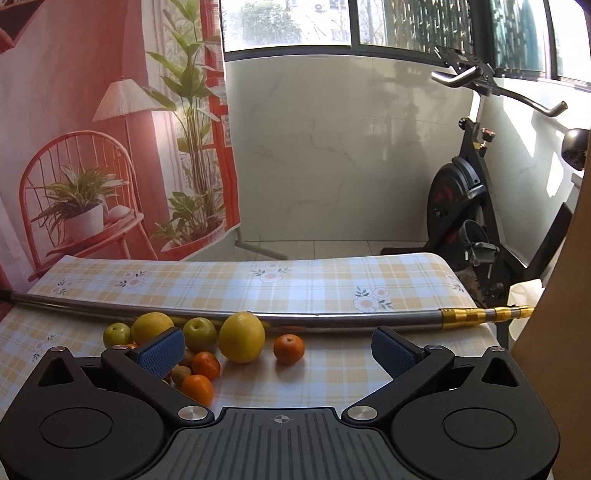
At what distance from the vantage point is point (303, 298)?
44.5 centimetres

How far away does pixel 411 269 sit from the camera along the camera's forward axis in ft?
1.657

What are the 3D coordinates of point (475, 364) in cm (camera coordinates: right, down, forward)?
(5.8, 3.8, 7.2)

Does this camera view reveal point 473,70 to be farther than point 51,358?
Yes

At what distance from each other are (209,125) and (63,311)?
0.908m

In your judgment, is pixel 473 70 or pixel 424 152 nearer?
pixel 473 70

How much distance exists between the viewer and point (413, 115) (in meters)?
1.265

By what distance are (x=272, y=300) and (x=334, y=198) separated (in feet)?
3.607

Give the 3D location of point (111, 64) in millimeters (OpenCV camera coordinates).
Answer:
(-559, -568, 637)

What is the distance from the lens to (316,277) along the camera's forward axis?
1.630 ft

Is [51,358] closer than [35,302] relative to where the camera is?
Yes

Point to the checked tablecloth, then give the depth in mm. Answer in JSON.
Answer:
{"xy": [330, 277], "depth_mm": 496}

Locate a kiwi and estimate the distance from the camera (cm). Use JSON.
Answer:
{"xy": [182, 373], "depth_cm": 29.4}

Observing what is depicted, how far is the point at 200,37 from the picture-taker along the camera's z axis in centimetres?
89.1

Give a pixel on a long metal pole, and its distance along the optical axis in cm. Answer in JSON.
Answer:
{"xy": [330, 322], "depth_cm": 36.4}

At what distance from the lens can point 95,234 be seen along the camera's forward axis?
0.754 m

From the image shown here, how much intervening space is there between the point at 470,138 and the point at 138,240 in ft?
4.199

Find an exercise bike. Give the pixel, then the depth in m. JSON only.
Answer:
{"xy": [472, 208], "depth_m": 0.923}

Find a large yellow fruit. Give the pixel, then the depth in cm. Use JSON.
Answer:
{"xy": [241, 336], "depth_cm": 31.7}

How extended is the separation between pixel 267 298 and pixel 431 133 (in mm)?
1304

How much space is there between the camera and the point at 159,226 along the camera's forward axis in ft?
3.246

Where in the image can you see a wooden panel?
(561,300)

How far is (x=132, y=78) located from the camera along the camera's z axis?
72.3 cm
